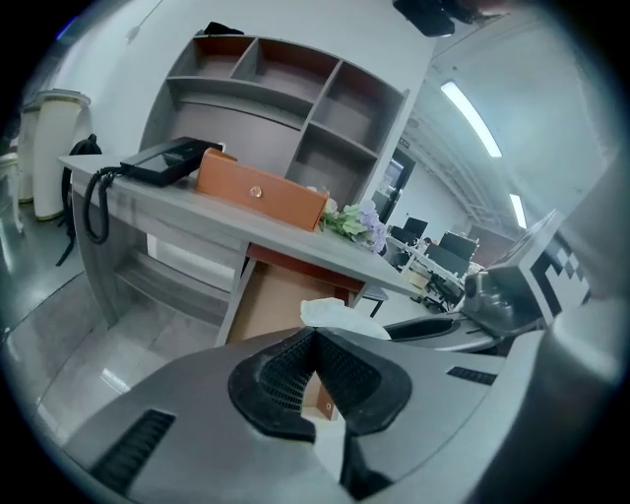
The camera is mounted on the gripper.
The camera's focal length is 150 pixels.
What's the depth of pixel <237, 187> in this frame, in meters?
About 0.233 meters.
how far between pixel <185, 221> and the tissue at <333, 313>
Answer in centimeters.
About 24.6 centimeters apart.
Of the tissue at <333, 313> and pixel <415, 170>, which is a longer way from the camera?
Looks like pixel <415, 170>.
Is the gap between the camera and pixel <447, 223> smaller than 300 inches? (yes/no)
yes
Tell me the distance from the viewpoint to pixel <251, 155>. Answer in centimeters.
The camera is 48.6 centimeters from pixel <251, 155>.
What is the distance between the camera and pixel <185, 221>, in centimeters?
18.4 centimeters.
